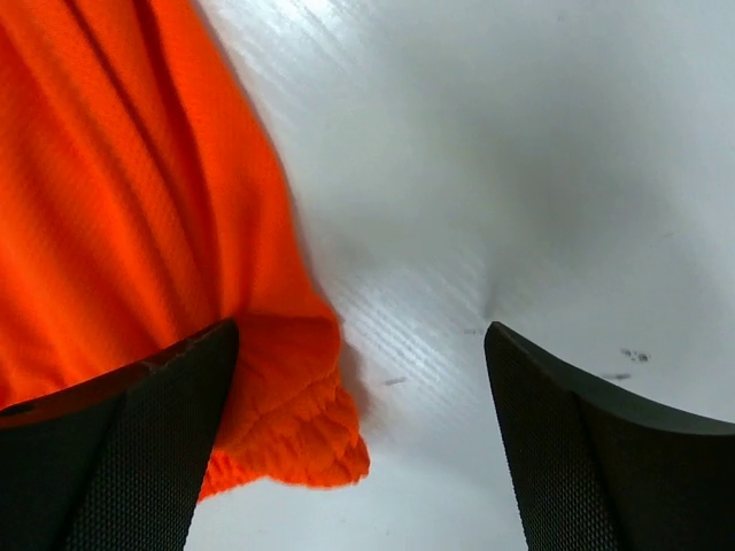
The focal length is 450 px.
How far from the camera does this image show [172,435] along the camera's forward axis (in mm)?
103

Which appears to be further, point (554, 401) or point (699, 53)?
point (699, 53)

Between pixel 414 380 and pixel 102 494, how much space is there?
110 millimetres

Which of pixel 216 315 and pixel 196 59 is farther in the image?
pixel 216 315

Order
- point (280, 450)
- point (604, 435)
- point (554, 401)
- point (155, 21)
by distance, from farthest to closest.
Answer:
point (280, 450)
point (155, 21)
point (554, 401)
point (604, 435)

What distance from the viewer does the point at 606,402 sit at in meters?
0.081

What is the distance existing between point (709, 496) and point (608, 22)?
10.9 cm

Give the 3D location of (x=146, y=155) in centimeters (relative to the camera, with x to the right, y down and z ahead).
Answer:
(-6.4, -3.2, 12.4)

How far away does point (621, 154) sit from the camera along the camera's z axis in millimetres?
127

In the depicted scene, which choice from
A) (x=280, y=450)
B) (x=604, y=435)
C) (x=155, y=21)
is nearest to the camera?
(x=604, y=435)

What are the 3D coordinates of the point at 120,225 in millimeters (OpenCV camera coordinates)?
(-75, -14, 129)

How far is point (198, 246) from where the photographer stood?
5.47 inches

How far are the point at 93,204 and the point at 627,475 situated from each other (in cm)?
14.3

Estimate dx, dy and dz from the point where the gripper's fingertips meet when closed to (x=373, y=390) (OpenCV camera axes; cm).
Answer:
(0.4, 2.6, 2.3)

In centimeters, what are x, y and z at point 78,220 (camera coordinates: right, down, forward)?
(-8.7, -1.5, 12.9)

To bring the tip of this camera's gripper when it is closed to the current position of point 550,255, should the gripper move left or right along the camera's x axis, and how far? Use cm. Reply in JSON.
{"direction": "right", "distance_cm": 6.1}

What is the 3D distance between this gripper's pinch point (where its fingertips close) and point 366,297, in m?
0.011

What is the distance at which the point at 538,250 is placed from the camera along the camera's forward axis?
14.2 centimetres

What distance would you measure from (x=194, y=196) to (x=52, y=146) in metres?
0.039

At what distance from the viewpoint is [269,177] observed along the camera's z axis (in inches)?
5.20

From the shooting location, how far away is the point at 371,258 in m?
0.146

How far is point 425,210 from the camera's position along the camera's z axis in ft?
0.450

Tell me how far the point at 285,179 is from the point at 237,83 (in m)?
0.029

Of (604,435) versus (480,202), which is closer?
(604,435)

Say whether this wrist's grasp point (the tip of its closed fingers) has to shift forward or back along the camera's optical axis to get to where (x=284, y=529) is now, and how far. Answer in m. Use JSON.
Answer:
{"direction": "forward", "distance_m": 0.066}

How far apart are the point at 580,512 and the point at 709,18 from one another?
11.9 cm

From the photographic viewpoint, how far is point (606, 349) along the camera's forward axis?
158 millimetres
